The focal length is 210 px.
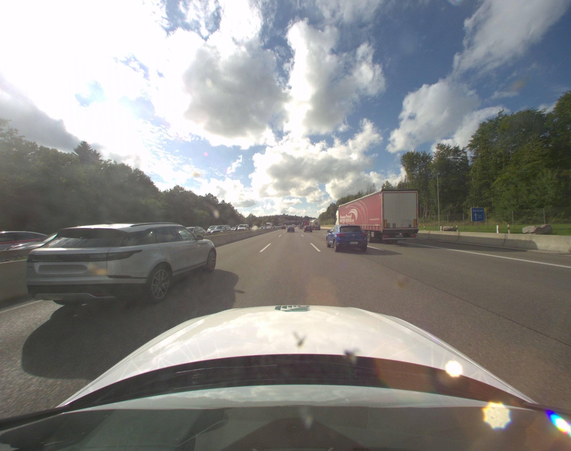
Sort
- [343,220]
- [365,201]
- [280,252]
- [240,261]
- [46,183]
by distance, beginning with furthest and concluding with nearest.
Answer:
1. [46,183]
2. [343,220]
3. [365,201]
4. [280,252]
5. [240,261]

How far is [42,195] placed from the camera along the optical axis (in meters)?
29.7

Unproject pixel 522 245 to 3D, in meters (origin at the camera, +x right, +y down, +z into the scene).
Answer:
(12.96, 1.16, 11.90)

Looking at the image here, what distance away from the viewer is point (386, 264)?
7933mm

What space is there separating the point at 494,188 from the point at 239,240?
56803 mm

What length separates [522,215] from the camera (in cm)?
3488

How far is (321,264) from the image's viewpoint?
8235 mm

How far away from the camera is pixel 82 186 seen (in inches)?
1469

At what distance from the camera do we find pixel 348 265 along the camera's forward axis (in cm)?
801

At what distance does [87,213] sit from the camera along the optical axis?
37.7 metres

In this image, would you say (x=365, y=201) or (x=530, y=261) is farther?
(x=365, y=201)

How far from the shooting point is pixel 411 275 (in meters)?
6.21

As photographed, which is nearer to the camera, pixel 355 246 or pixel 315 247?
pixel 355 246

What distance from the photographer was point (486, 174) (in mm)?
50160

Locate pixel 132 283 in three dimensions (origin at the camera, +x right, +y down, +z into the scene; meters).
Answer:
(-2.65, 0.99, 3.61)

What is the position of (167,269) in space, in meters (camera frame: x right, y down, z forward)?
(-2.64, 0.97, 4.62)

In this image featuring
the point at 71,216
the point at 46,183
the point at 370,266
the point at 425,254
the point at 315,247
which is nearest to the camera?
the point at 370,266

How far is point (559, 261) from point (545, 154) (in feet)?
170

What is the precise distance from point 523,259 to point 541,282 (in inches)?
184

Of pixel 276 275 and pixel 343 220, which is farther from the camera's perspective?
pixel 343 220

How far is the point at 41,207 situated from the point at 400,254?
139ft

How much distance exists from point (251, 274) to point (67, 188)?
4288cm

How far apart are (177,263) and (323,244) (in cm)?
1249
